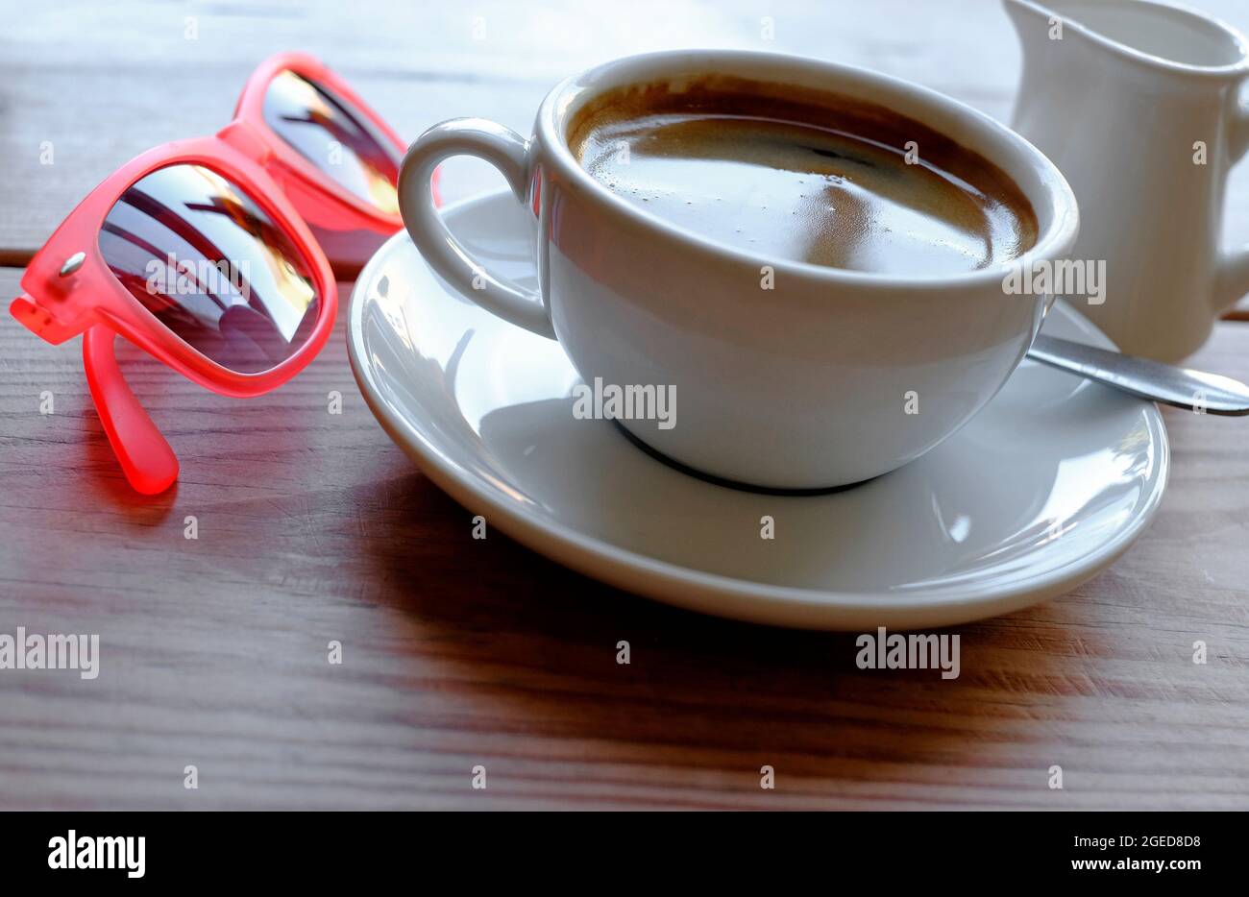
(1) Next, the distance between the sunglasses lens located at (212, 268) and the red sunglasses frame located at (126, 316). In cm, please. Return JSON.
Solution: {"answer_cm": 3.5}
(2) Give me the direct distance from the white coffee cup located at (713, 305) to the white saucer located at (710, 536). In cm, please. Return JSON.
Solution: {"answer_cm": 4.8}
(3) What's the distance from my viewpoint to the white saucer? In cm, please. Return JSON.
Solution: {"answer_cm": 34.7}
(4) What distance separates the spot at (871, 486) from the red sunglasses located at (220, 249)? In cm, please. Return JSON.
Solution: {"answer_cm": 14.7}
